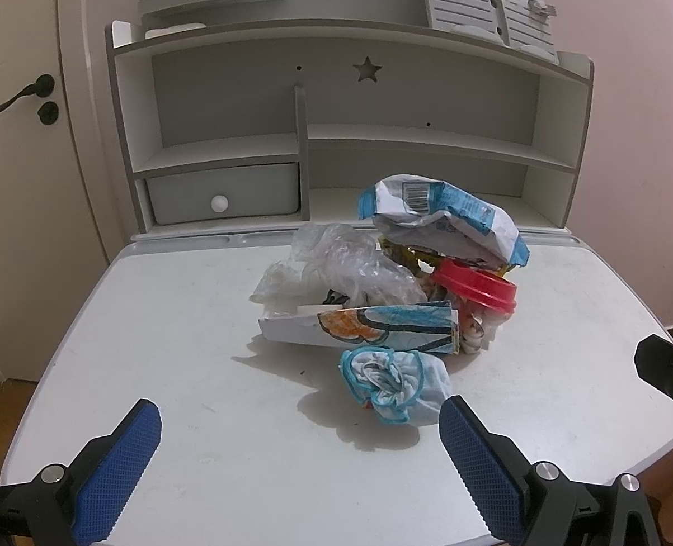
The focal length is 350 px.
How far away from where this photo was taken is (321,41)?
48.6 cm

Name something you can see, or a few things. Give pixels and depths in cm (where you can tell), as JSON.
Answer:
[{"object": "white desk", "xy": [161, 345], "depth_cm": 28.9}, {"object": "flattened printed carton", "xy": [368, 328], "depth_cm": 24.6}, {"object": "crumpled blue-edged wrapper", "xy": [393, 384], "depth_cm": 21.9}, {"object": "red lid", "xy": [477, 289], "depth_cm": 26.3}, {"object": "small drawer", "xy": [222, 196], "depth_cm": 48.0}, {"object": "shelf hutch", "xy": [351, 127]}]

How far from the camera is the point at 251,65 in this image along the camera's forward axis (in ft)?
1.620

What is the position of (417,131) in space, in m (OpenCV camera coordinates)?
(0.144, -0.247, 0.553)

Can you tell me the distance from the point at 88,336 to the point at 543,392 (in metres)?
0.455

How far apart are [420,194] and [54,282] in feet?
2.974

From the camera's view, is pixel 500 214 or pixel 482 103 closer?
pixel 500 214

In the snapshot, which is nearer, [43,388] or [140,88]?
[43,388]

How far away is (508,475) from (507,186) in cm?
72.7

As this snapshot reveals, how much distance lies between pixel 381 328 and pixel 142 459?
7.40 inches

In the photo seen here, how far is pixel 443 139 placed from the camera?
503mm

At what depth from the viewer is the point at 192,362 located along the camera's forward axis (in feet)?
0.905

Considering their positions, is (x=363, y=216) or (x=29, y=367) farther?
(x=29, y=367)

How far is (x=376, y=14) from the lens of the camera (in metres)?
0.462

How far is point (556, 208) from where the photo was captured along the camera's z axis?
1.876ft

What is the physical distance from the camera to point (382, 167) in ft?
2.050

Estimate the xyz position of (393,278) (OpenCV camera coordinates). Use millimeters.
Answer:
(45, 4, 270)

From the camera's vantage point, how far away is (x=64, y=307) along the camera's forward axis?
2.402 feet
